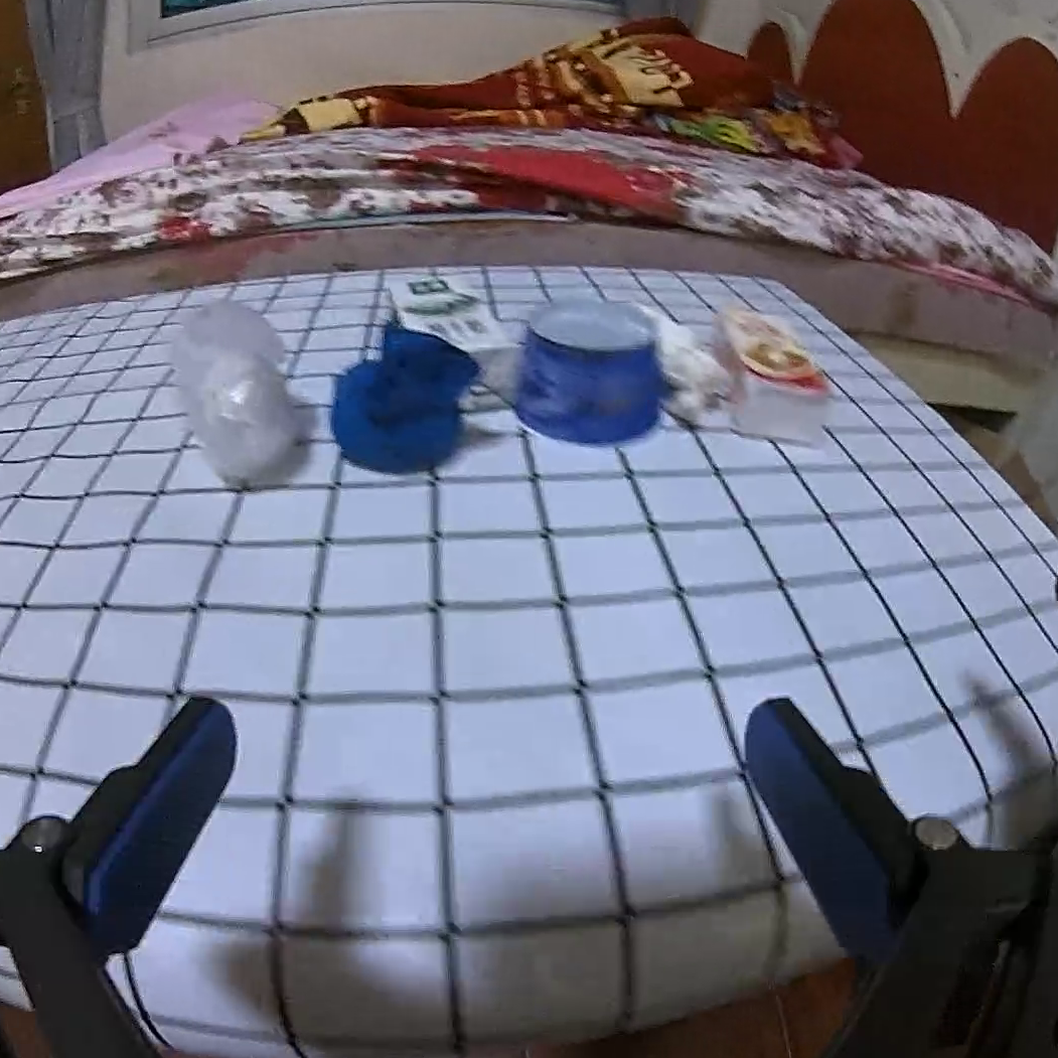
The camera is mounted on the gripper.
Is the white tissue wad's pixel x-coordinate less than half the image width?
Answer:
no
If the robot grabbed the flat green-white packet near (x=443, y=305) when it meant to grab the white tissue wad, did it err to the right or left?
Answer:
left
